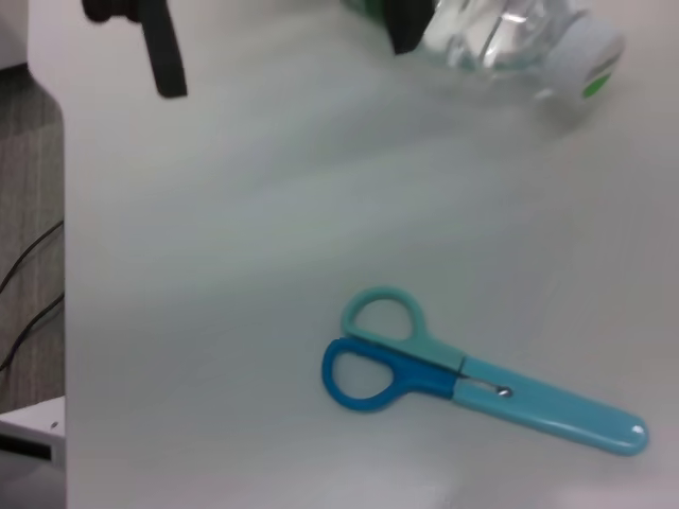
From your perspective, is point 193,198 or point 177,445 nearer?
point 177,445

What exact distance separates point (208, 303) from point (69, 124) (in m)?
0.15

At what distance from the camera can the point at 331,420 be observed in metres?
0.26

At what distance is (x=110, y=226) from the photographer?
326 millimetres

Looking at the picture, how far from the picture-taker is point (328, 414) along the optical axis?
0.26m

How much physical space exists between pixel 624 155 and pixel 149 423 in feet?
0.77

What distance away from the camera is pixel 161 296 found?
302 mm

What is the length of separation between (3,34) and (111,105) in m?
1.33

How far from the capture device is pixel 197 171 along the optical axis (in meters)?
0.33

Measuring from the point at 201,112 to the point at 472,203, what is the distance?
0.505ft

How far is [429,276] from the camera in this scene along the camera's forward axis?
0.28 meters

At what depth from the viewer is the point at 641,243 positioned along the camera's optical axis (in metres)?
0.26

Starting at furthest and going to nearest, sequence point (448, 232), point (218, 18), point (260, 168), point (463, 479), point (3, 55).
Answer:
point (3, 55) > point (218, 18) > point (260, 168) > point (448, 232) > point (463, 479)

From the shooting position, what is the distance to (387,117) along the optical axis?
12.33 inches

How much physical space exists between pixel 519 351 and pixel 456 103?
12.4 cm

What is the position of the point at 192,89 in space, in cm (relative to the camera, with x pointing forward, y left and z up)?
(35.0, 8.3, 9.0)

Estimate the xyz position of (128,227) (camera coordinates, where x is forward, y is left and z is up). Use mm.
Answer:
(323, 109, 14)

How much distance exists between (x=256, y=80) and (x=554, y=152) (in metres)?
0.16

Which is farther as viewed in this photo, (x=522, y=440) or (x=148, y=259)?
(x=148, y=259)

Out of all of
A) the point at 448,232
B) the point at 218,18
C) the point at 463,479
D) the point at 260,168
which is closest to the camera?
the point at 463,479

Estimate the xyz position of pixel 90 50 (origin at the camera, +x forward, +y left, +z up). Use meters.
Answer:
(0.381, 0.150, 0.121)

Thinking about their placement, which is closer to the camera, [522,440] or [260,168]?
[522,440]

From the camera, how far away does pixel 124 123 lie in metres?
0.35
